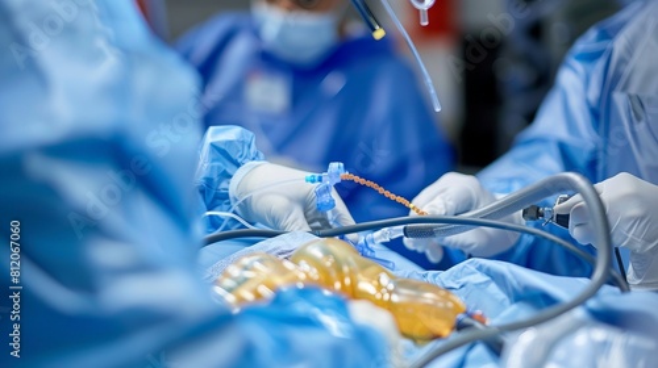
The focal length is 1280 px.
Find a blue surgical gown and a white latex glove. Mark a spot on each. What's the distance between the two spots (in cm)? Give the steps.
Blue surgical gown: pixel (325, 111), depth ≈ 240.9 cm
White latex glove: pixel (282, 199), depth ≈ 134.3 cm
Gap in the image plane ≈ 15.9 cm
Depth gap = 240.9 - 134.3 = 106.6 cm
Total distance = √(gap in the image plane² + depth gap²) = √(15.9² + 106.6²) = 107.8 cm
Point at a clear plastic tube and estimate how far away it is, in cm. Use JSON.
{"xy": [230, 216], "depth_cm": 133.4}
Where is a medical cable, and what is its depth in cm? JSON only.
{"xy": [421, 220], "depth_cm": 124.0}
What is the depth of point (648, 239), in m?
1.256
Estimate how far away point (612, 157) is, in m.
1.587
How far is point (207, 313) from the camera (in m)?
0.959
